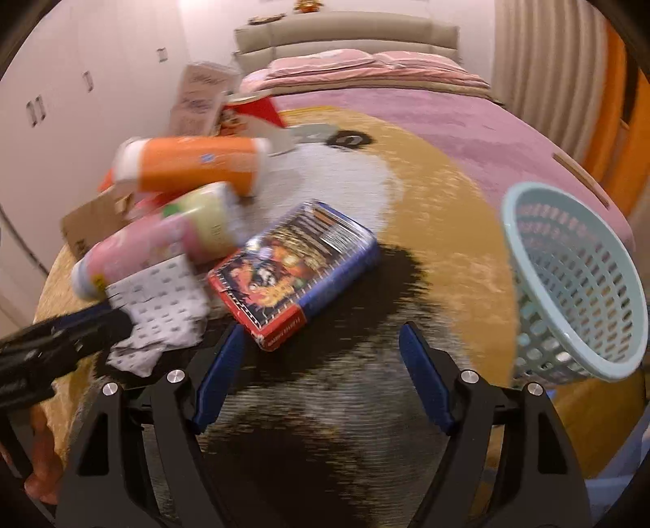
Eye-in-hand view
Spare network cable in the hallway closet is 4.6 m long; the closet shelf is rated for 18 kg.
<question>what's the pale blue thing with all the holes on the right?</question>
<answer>It's a perforated plastic basket.</answer>
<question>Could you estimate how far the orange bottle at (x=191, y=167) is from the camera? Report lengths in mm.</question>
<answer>~143 millimeters</answer>
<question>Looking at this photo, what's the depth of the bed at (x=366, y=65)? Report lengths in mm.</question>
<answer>~1173 millimeters</answer>
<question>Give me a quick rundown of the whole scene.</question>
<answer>A gripper with blue-padded jaws is over a round patterned surface holding a colourful printed box, some bottles or canisters, and a few other packages. A light blue perforated basket is on the right. Behind it all is a bed with pink and purple bedding, with white cabinets on the left.</answer>
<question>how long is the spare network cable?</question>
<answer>4.6 m</answer>
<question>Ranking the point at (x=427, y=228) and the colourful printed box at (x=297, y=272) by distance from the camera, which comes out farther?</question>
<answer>the point at (x=427, y=228)</answer>
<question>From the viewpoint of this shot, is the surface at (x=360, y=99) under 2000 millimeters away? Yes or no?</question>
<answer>yes</answer>
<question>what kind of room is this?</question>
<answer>A bedroom</answer>
